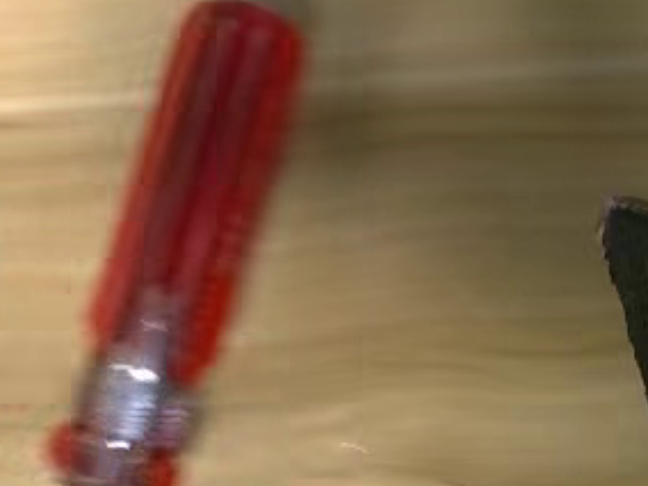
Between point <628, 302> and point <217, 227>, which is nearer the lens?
point <628, 302>
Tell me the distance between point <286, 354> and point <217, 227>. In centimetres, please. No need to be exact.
3 cm
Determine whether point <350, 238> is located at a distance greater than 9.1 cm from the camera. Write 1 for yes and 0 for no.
1
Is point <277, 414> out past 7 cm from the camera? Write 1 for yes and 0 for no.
1
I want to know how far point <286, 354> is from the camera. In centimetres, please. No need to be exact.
17 cm
